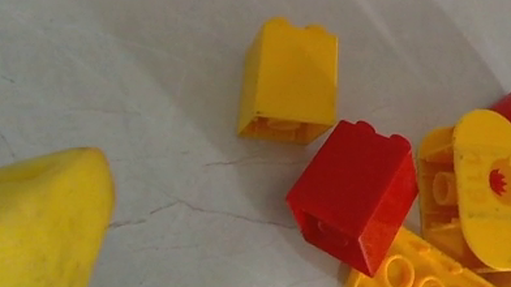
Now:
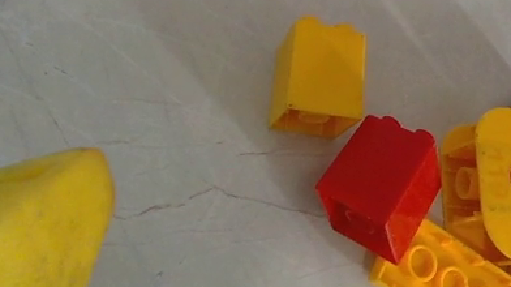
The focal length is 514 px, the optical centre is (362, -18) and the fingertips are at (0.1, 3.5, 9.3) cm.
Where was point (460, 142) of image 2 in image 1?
[437, 146]
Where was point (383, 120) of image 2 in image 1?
[357, 126]
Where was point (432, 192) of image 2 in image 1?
[408, 199]
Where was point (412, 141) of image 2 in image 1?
[387, 147]
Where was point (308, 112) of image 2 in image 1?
[277, 119]
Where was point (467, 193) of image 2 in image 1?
[445, 199]
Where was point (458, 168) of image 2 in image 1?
[435, 173]
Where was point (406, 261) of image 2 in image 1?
[381, 272]
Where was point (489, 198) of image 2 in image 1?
[467, 204]
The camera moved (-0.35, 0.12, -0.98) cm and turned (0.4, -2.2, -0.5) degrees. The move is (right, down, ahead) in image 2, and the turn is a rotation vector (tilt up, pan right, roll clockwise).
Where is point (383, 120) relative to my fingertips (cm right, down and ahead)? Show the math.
In image 1: (357, 126)
Lens distortion: small
With the camera's turn undone = (357, 126) rotated by (-0.4, 2.2, 0.5) degrees = (375, 130)
Disparity in y = 130 - 120 = 10 px
Pixels from centre = 130 - (-18) = 148 px
Depth = (focal length * move down - pixels from centre * move ahead) / disparity = (514 * 0.12 - 148 * (-0.98)) / 10 = (61.68 - (-145.04)) / 10 = 206.72 / 10 = 20.7 cm
Right of the camera = (x - centre x) * depth / focal length = (383 - 362) * 20.7 / 514 = 0.8 cm
Down from the camera = (y - centre y) * depth / focal length = (120 - (-18)) * 20.7 / 514 = 5.6 cm
Offset = (right, down, depth) - fingertips = (0.8, 5.6, 20.7) - (0.1, 3.5, 9.3) = (0.7, 2.1, 11.4) cm
Between the fingers? no
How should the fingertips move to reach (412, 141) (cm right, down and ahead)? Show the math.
In image 1: (387, 147)
Lens distortion: small
With the camera's turn undone = (387, 147) rotated by (-0.4, 2.2, 0.5) degrees = (405, 152)
Disparity in y = 152 - 141 = 11 px
Pixels from centre = 152 - (-18) = 170 px
Depth = (focal length * move down - pixels from centre * move ahead) / disparity = (514 * 0.12 - 170 * (-0.98)) / 11 = (61.68 - (-166.6)) / 11 = 228.28 / 11 = 20.8 cm
Right of the camera = (x - centre x) * depth / focal length = (412 - 362) * 20.8 / 514 = 2.0 cm
Down from the camera = (y - centre y) * depth / focal length = (141 - (-18)) * 20.8 / 514 = 6.4 cm
Offset = (right, down, depth) - fingertips = (2.0, 6.4, 20.8) - (0.1, 3.5, 9.3) = (1.9, 2.9, 11.5) cm
Between the fingers? no
